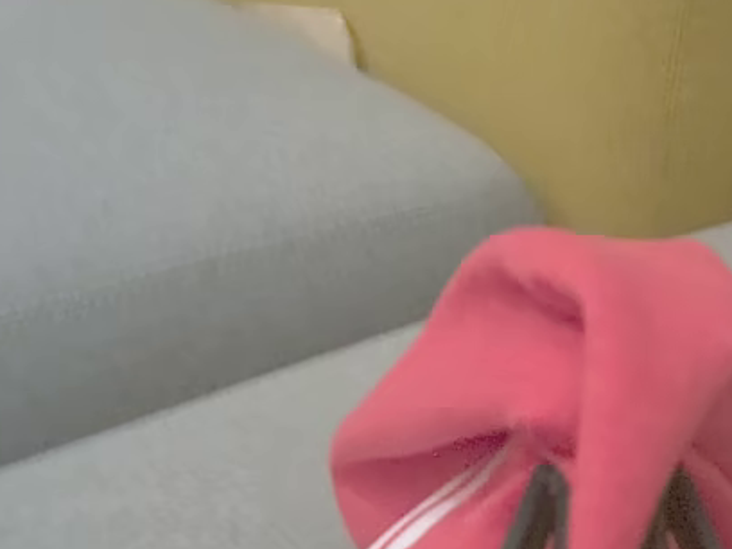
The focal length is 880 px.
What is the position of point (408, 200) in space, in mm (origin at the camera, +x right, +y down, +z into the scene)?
(29, -49, 604)

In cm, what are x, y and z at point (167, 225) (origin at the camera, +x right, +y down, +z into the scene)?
(-10.6, -2.5, 54.6)

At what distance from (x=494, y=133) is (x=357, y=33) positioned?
0.741ft

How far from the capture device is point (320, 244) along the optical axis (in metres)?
0.57

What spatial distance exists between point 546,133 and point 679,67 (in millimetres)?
125

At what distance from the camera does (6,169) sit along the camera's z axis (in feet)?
1.89

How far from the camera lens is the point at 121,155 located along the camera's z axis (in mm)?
596

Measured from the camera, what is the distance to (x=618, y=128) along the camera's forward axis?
2.077ft

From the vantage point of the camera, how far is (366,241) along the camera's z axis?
1.898 feet

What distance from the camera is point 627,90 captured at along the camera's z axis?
24.33 inches

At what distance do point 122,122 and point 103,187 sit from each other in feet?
0.27

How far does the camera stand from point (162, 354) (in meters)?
0.52

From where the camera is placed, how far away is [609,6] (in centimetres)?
60.8

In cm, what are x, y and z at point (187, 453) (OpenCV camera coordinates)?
(-5.9, 6.1, 31.8)

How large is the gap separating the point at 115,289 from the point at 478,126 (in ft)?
1.18

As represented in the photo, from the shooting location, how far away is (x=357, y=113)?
2.278 ft
